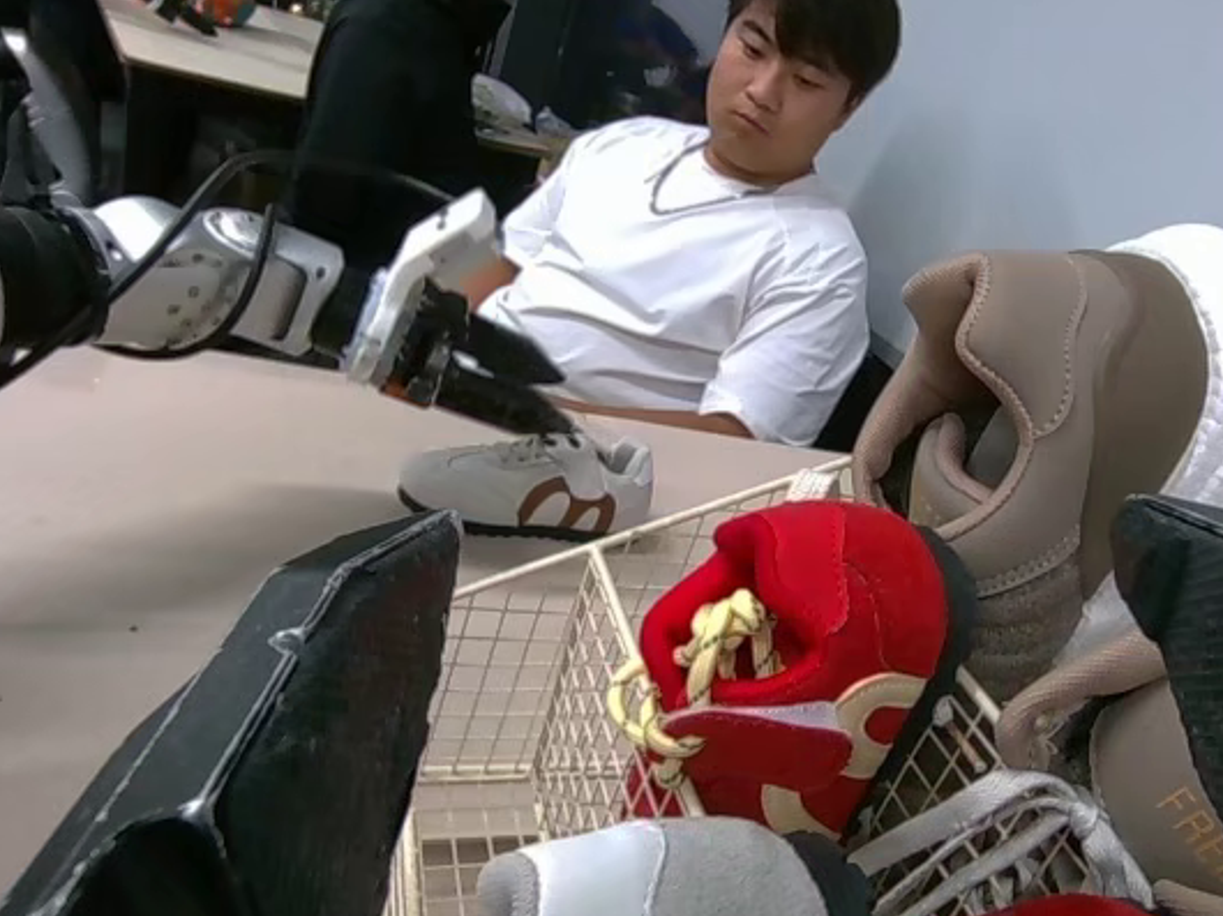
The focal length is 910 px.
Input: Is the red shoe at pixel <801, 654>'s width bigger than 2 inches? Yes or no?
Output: yes
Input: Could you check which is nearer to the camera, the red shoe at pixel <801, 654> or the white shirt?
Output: the red shoe
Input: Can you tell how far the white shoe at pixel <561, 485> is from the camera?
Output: 21.3 inches
